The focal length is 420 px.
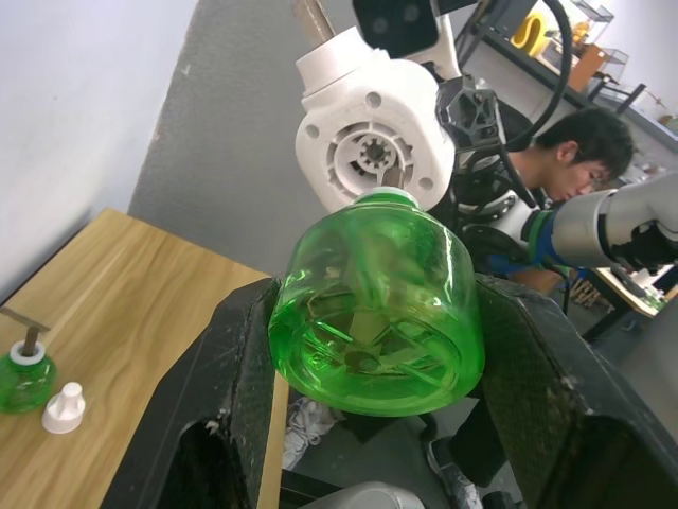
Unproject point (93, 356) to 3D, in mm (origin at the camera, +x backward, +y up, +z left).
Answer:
(-364, -91, 216)

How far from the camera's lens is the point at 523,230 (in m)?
0.35

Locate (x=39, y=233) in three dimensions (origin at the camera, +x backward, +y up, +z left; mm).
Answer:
(-416, 20, 302)

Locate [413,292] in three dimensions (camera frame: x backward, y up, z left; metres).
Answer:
(-0.078, -0.007, -0.014)

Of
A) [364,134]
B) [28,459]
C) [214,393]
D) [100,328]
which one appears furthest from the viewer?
[100,328]

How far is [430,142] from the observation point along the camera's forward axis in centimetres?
15.1

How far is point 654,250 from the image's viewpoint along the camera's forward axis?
29.9cm

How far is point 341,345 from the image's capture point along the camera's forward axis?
0.09m

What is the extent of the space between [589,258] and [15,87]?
45.5 cm

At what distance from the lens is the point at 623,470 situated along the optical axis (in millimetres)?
58

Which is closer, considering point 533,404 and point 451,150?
point 533,404

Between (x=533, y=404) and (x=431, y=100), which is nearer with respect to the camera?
(x=533, y=404)

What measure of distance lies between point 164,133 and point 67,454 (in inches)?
21.52

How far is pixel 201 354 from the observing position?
6.7 centimetres

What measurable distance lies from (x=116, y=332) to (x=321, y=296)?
15.13 inches

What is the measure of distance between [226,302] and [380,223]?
3.6cm

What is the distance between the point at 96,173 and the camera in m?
0.51

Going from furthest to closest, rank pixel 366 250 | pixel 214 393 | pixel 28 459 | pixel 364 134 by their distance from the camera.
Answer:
pixel 28 459
pixel 364 134
pixel 366 250
pixel 214 393

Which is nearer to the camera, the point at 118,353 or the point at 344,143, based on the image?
the point at 344,143

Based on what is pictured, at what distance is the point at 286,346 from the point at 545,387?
0.160 feet

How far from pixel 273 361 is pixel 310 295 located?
0.065 feet

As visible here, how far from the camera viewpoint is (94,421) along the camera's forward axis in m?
0.32

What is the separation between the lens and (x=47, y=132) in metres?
0.36
